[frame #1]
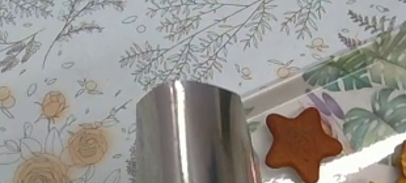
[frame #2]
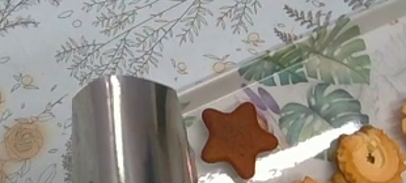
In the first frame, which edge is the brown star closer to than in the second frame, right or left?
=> Right.
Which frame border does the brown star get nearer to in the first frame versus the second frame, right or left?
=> Right.
